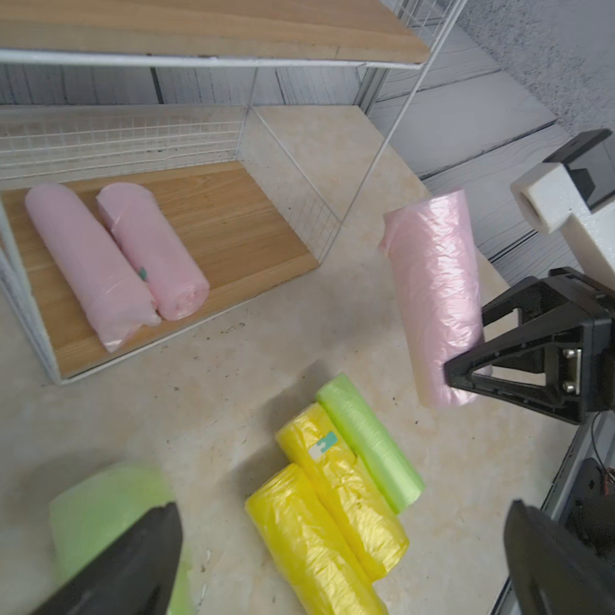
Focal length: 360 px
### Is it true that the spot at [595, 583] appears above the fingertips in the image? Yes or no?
No.

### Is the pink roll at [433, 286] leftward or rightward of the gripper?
Right.

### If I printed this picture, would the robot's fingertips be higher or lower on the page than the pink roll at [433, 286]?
Lower.

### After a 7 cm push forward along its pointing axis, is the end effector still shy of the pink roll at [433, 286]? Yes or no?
Yes.

